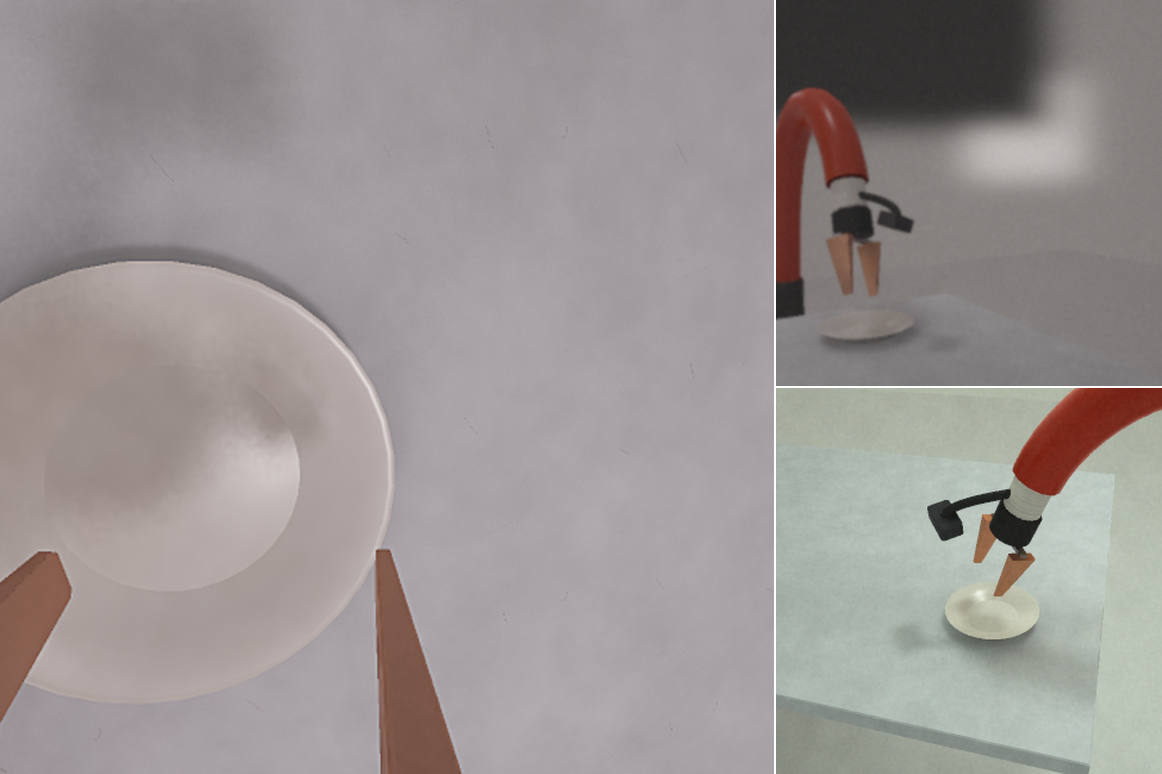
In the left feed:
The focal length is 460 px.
Looking at this photo, would you say the surface at (226, 102) is nearer to the camera than the surface at (431, 401)? True or false?
True.
Looking at this photo, would you say the surface at (634, 671) is nearer to the camera than the plate at (147, 475)? True or false?
False.
Guess how far the surface at (18, 561) is from the lens. Report lengths in cm. Answer in a sentence.
Its depth is about 15.0 centimeters.
How much distance separates the camera from the surface at (307, 518), in cm? Tell me briefly.
Roughly 18.3 centimeters.
Distance of the surface at (331, 44) from the lens, in cm? Answer in a sentence.
I'd estimate 16.1 centimeters.
Camera-to-surface at (277, 405) range, in cm? Tell me briefly.
17.3 centimeters from the camera.
